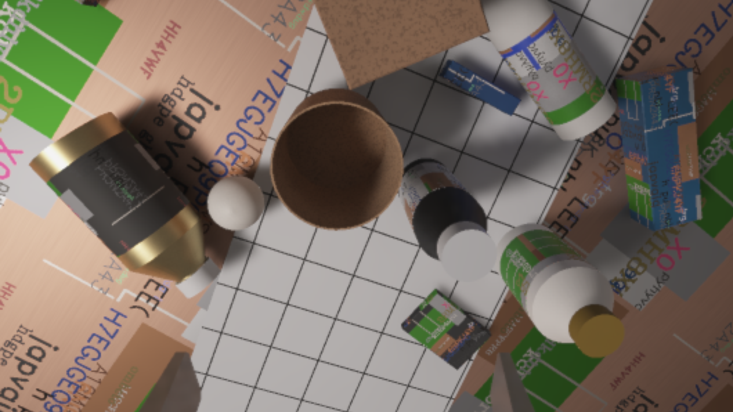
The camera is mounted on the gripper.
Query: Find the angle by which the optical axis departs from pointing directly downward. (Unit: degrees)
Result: ~18 degrees
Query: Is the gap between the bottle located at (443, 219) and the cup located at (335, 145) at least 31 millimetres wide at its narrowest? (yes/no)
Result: no
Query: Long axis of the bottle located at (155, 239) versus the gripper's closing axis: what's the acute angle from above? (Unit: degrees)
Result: ~56 degrees
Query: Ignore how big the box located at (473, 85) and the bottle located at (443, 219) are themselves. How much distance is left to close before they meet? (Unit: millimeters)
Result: ~56 millimetres
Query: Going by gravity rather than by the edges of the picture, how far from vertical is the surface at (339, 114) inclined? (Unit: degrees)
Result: ~90 degrees
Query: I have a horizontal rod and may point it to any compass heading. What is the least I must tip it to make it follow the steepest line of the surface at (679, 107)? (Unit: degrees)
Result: ~0 degrees
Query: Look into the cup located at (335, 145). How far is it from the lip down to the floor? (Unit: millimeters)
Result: ~86 millimetres
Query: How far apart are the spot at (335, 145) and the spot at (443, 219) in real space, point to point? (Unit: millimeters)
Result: ~126 millimetres
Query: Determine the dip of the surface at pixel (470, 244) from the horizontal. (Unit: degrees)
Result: ~0 degrees
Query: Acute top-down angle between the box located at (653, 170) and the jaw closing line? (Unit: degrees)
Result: ~76 degrees
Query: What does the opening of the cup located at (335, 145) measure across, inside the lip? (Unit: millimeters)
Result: ~75 millimetres
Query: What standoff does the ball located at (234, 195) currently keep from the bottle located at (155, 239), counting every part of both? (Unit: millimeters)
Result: ~7 millimetres
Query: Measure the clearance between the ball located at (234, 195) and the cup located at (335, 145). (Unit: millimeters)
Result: ~27 millimetres
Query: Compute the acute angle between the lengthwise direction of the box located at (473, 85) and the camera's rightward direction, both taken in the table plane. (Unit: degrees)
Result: ~28 degrees
